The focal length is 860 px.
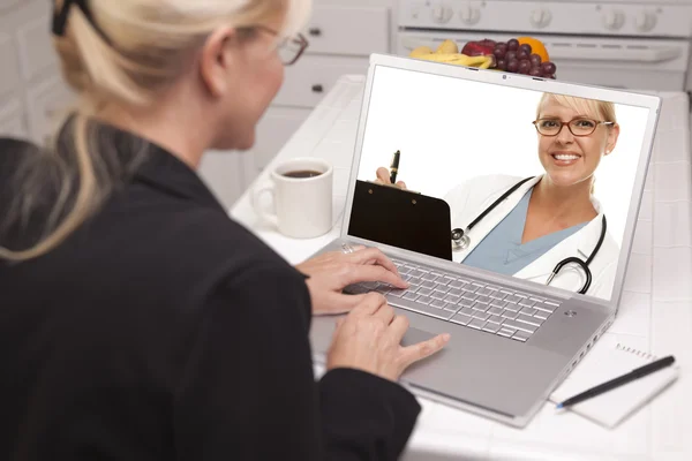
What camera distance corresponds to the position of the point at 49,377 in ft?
2.21

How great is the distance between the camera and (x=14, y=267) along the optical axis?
2.28ft

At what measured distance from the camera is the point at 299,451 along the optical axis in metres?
0.74

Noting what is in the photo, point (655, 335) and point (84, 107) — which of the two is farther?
point (655, 335)

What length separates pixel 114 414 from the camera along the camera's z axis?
681mm

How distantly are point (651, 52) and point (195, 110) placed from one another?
2.07 m

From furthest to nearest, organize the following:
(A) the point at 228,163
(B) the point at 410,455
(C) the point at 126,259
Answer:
(A) the point at 228,163 > (B) the point at 410,455 > (C) the point at 126,259

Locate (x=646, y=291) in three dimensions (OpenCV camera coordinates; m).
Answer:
(0.44, 0.09, 1.25)

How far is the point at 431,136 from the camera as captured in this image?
4.27 ft

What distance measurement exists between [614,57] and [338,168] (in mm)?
1326

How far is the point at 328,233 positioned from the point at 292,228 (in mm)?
61

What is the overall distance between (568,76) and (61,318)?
223cm

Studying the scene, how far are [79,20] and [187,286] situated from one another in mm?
248

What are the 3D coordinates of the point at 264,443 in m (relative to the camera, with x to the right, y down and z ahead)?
(-0.07, 0.18, 0.71)

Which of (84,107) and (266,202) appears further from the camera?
(266,202)

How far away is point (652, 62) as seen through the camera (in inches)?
101

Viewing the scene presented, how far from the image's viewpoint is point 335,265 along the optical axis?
120 cm

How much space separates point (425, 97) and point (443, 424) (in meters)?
0.54

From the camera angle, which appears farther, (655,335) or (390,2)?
(390,2)

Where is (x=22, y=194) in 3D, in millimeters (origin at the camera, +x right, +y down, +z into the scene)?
(-272, -31, 723)

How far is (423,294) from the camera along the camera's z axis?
121 centimetres

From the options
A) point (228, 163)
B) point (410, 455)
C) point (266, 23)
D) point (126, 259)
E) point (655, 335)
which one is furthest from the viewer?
point (228, 163)

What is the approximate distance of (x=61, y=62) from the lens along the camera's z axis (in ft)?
2.55
